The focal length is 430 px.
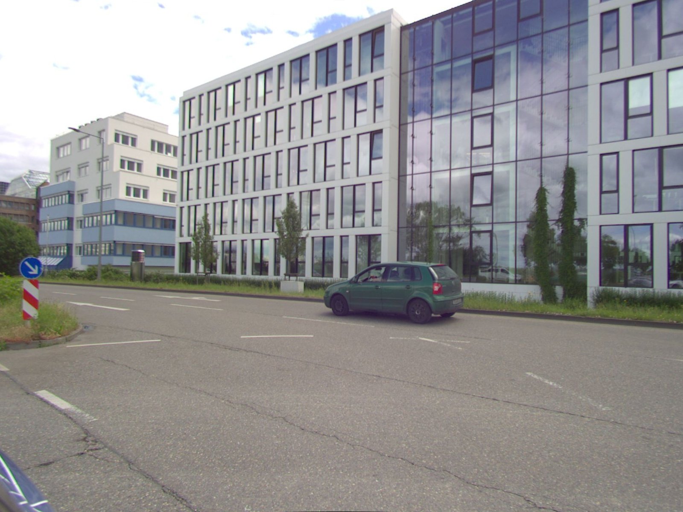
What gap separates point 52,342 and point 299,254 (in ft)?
64.2

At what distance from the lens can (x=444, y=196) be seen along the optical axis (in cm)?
2987

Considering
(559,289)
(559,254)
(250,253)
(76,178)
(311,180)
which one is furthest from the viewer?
(76,178)

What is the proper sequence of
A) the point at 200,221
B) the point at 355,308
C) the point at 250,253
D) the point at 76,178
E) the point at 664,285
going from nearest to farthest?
1. the point at 355,308
2. the point at 664,285
3. the point at 250,253
4. the point at 200,221
5. the point at 76,178

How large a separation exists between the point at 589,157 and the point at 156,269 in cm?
5151

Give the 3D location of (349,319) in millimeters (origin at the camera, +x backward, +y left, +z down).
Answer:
(-11008, -216, 1596)

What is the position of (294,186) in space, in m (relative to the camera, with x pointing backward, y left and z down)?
(-33.64, 3.74, -5.34)

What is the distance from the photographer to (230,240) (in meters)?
38.0

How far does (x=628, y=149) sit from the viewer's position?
20.5 m

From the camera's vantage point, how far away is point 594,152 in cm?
2137

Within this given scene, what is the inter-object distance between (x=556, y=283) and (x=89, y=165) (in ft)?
198

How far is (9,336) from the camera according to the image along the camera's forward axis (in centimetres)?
754

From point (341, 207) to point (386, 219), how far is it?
4098 millimetres

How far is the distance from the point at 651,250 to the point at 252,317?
1894 centimetres

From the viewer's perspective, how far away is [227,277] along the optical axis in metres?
38.0

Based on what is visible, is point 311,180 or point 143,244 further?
point 143,244

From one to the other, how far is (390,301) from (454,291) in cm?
171

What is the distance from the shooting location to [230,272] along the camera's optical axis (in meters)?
38.3

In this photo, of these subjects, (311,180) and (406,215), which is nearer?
(406,215)

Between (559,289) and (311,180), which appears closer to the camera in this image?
(559,289)

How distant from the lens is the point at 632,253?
2036 centimetres

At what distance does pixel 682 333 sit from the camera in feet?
27.2

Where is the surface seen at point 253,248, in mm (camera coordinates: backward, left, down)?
(-36545, 7544, -634)
